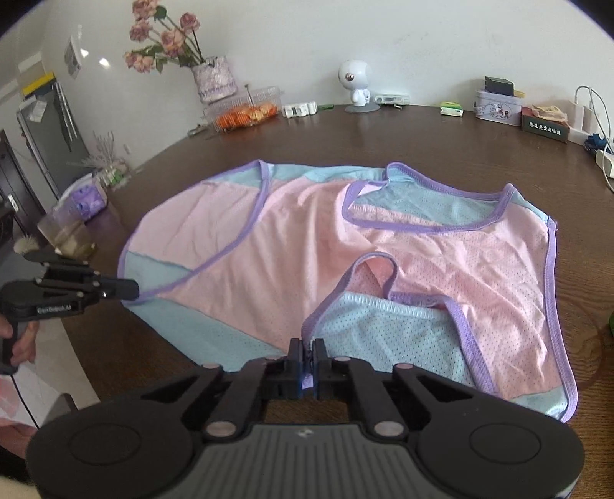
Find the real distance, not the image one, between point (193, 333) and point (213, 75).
34.3 in
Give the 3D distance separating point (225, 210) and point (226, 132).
20.2 in
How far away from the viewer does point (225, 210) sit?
13.6 in
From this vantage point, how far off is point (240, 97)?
27.5 in
